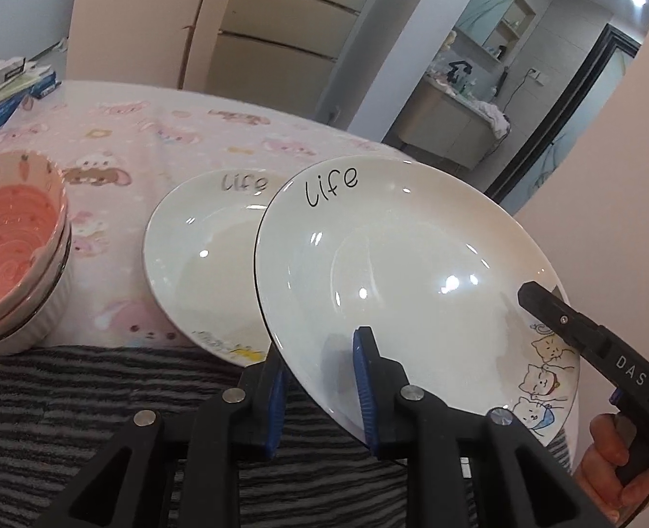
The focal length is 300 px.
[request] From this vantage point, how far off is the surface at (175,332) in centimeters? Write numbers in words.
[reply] Eighteen centimetres.
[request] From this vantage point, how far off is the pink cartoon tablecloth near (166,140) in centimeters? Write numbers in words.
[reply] Thirty centimetres.
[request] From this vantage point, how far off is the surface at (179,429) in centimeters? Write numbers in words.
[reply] Six centimetres.
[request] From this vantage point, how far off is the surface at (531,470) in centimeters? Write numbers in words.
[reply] Five centimetres.
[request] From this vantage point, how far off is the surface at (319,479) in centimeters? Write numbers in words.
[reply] Thirteen centimetres.
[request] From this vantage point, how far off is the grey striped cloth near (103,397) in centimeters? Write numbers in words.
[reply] Eleven centimetres.
